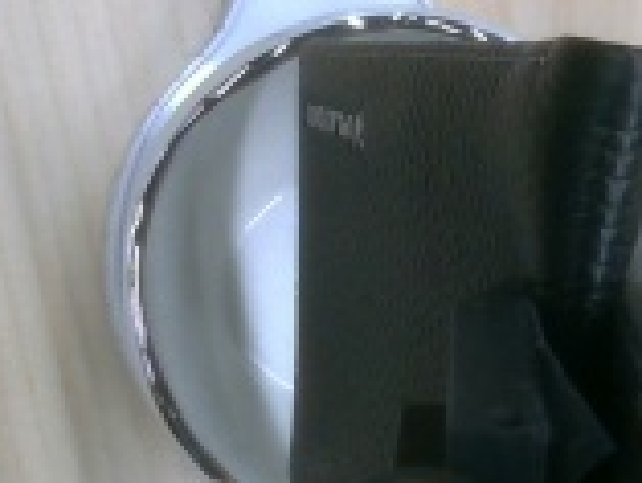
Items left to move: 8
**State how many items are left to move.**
There are 8 items left to move.

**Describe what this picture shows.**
A dark, leather-like object covers the right side of a round white container with a dark patterned rim, on a pale wood-look surface.

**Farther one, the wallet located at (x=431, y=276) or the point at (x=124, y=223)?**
the point at (x=124, y=223)

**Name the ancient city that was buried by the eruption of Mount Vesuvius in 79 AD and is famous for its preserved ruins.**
Pompeii

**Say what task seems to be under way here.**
It looks like a dark leathery item is being held over a white container, perhaps to be put in or taken out.

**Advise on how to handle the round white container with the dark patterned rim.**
Hold it gently by its outer side or handle and keep it level so that it doesn't tip.

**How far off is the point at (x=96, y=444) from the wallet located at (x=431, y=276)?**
16.9 cm

